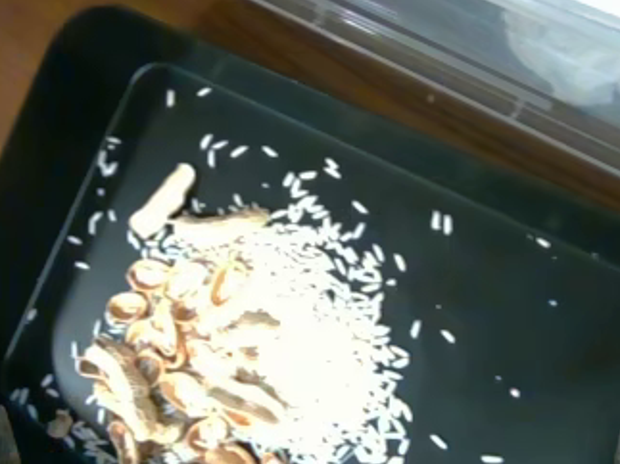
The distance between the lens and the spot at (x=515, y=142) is 21.7 cm.
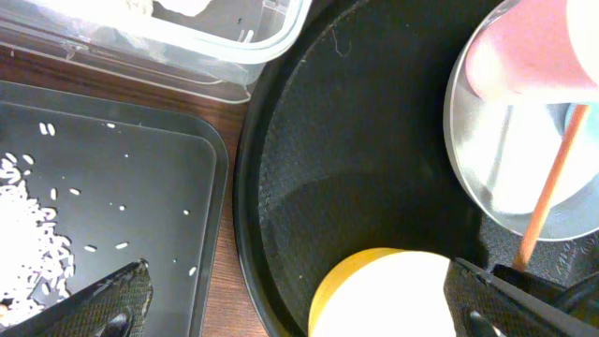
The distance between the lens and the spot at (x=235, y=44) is 10.1 cm.
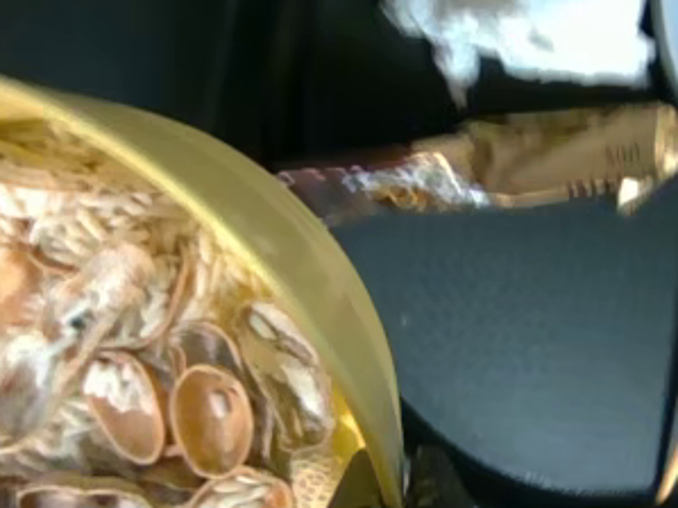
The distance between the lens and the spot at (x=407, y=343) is 27.6 cm.
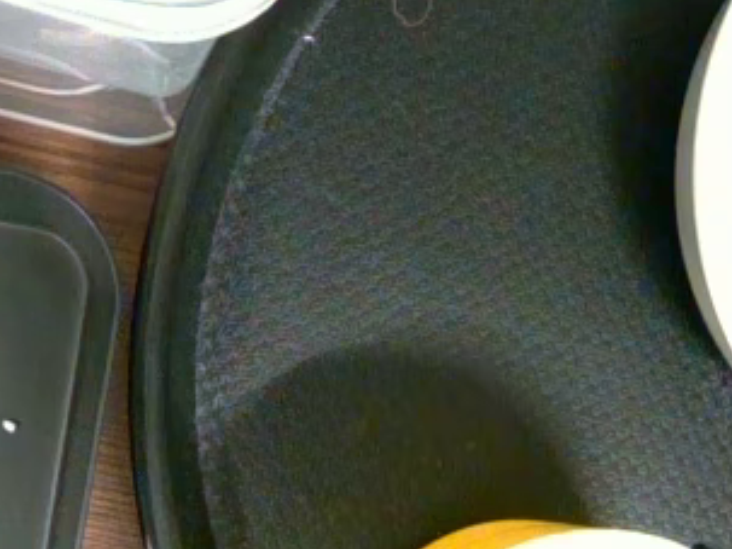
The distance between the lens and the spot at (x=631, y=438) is 23.3 cm.
